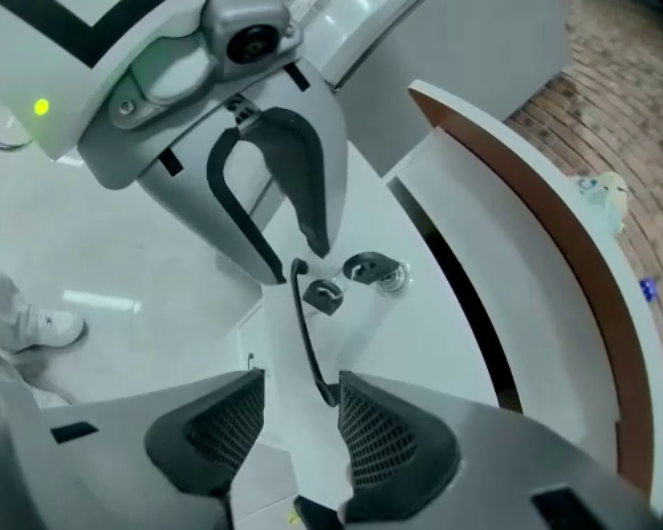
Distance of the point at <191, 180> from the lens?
Roughly 80 mm
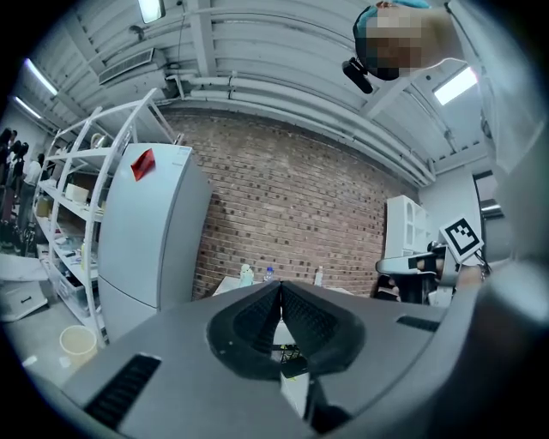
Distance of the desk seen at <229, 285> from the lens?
Roughly 874 mm
